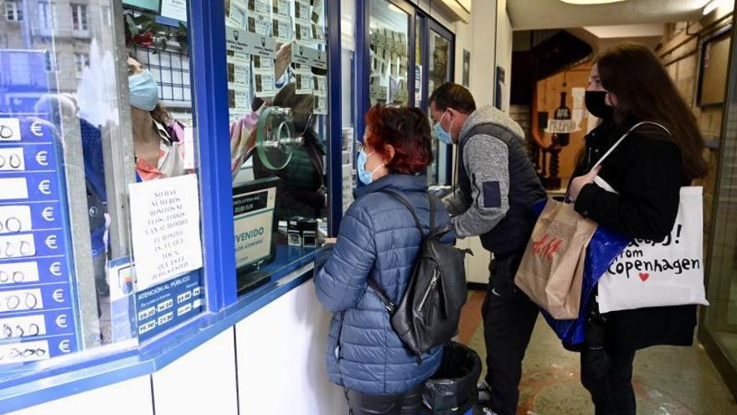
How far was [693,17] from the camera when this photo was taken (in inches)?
199

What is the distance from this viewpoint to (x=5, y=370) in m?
1.11

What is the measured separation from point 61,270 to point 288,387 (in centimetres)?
90

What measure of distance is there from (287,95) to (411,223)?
71 centimetres

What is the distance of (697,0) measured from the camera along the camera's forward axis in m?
4.73

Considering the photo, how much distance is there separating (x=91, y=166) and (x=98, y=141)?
0.19 ft

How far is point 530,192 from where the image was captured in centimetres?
220

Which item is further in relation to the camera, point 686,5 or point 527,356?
point 686,5

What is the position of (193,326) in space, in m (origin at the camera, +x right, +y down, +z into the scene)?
(-0.45, 0.31, 1.37)

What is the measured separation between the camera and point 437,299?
161cm

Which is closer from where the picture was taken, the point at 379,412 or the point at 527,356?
the point at 379,412

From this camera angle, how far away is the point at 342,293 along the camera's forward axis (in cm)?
154

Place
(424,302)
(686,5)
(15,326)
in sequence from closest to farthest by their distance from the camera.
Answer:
(15,326)
(424,302)
(686,5)

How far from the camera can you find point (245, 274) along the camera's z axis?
168 centimetres

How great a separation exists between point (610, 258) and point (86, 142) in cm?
153

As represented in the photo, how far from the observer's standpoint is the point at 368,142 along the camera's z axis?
66.9 inches

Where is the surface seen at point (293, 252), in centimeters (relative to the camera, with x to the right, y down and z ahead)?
(-29, 17, 202)

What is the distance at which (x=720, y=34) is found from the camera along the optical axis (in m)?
4.62

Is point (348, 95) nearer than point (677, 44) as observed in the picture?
Yes

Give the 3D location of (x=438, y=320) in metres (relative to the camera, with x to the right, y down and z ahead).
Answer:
(0.22, 0.35, 1.62)

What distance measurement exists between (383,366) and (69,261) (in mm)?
917

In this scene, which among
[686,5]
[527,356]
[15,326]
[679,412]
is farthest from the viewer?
[686,5]

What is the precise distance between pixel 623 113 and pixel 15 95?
1705mm
